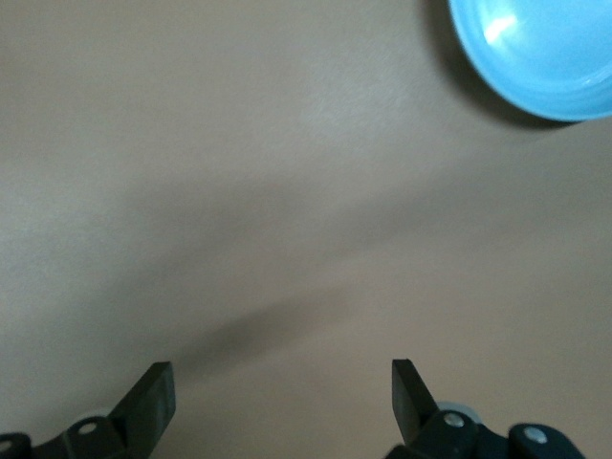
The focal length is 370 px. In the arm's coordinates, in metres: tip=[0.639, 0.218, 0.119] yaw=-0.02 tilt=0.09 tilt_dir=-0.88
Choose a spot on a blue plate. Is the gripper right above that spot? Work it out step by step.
Blue plate: pixel (542, 52)
Going straight down, the gripper lands at: (283, 280)
Error right in the picture: about 0.191 m
Error up in the picture: about 0.165 m
Picture right, in the arm's axes = (cos(yaw), sin(yaw)) = (cos(-0.02), sin(-0.02)) = (1.000, -0.020)
Picture up, in the arm's axes = (-sin(yaw), cos(yaw)) = (0.020, 1.000)
Move = error right * picture right + error up * picture up = 0.191 * (1.000, -0.020) + 0.165 * (0.020, 1.000) = (0.194, 0.161) m
Goal = tip + move = (0.639, 0.218) + (0.194, 0.161) = (0.833, 0.379) m
Distance to move = sqrt(0.194^2 + 0.161^2) = 0.252 m
Lined up (within 0.02 m)? 0.252 >= 0.02, so no
